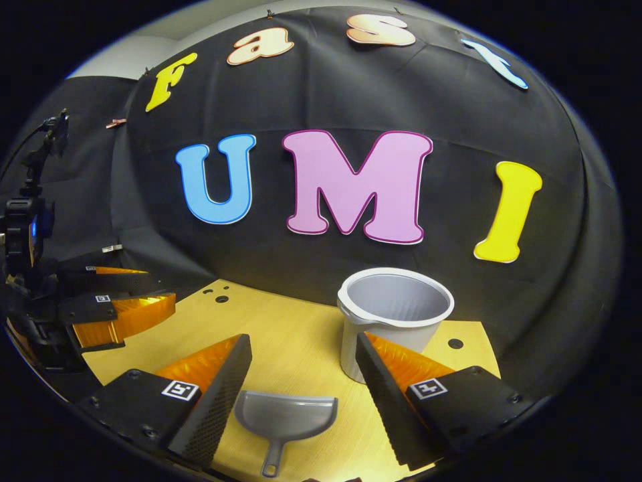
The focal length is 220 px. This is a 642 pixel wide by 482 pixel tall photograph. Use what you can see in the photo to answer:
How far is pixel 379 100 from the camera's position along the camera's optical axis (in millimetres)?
345

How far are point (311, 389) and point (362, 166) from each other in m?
0.563

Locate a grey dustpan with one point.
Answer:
(285,418)

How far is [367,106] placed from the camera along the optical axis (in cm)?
36.0

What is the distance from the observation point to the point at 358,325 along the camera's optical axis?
0.331 m

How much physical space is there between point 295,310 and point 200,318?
12.74 inches

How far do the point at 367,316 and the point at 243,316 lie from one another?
1.531 feet

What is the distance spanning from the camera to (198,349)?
439mm

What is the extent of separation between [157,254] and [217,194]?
1.409ft

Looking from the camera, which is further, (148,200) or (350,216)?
(148,200)

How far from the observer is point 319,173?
46.7 centimetres

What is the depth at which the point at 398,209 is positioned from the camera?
455 millimetres

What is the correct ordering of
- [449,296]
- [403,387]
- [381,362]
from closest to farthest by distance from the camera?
1. [403,387]
2. [381,362]
3. [449,296]

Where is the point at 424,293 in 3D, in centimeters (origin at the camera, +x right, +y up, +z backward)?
(22.7, -12.6, -41.3)

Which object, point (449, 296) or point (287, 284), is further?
point (287, 284)

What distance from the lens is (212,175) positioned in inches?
21.40

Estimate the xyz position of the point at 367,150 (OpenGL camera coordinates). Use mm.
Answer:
(103, 217, -413)

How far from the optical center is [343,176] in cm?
45.7

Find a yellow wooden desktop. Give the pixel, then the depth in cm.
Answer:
(299, 347), 49.9 cm

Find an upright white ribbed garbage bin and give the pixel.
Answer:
[393,314]
